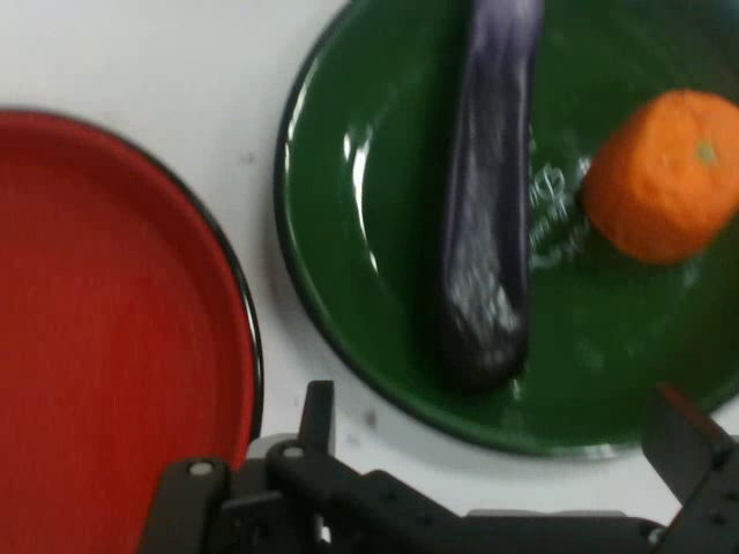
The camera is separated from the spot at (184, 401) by 0.31 m.
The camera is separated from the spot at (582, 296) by 0.30 m.
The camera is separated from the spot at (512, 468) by 0.30 m.
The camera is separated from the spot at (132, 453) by 0.31 m.
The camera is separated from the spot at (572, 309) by 0.30 m.
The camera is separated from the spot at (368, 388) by 0.30 m.
